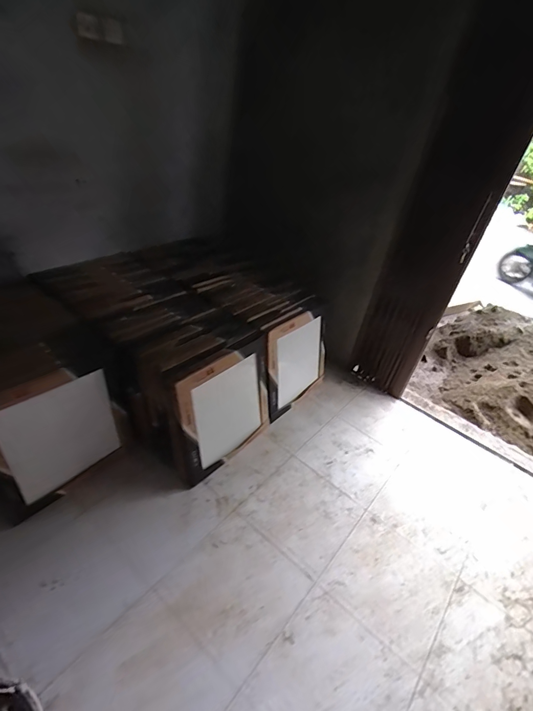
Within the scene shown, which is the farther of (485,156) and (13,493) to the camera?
(485,156)

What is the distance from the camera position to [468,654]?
1242mm

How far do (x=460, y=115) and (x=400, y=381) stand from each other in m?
1.27

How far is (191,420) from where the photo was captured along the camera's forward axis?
1.44 m

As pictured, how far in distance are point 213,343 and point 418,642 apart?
4.103 feet

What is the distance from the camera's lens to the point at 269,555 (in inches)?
55.13

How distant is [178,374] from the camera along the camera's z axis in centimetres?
140.7

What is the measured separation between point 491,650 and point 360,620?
43.4 cm

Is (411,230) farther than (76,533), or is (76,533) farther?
(411,230)

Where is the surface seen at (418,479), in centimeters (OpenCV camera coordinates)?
(70.0, 56.8, 177.7)

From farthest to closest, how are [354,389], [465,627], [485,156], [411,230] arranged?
[354,389] > [411,230] > [485,156] > [465,627]

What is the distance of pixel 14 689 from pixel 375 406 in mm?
1820

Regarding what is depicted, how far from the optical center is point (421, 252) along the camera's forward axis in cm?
186.4

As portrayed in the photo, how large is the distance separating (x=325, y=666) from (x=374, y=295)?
5.182 ft

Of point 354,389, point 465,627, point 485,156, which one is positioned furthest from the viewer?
point 354,389

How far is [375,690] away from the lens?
1.13m

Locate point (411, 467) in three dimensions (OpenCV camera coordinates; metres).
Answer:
(0.684, 0.529, 1.828)

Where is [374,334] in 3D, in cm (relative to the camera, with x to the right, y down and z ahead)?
(60.4, -11.6, 216.7)

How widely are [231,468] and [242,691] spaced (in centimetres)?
71.7

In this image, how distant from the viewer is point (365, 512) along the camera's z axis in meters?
1.59

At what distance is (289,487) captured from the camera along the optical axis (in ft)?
5.32

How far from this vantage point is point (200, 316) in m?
1.72

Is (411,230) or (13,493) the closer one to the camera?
(13,493)
